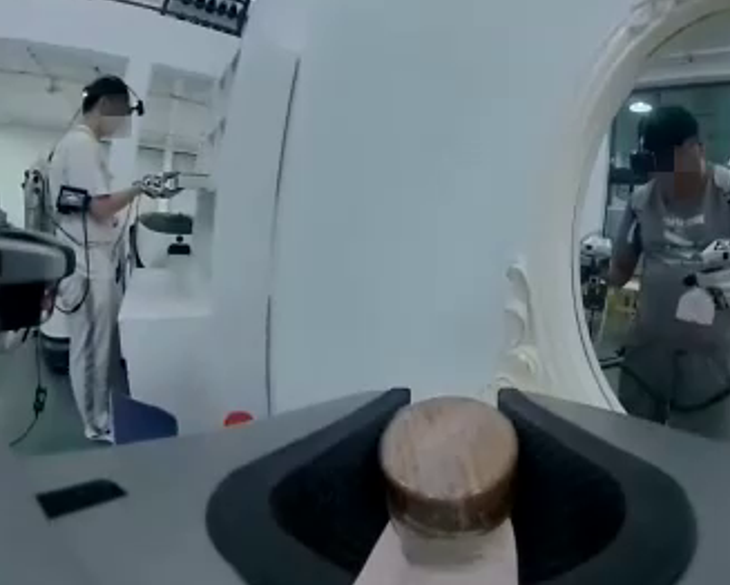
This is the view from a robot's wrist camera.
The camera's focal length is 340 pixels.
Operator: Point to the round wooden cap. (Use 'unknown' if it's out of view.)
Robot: 452,467
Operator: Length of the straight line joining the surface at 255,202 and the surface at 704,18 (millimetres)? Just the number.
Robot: 1483
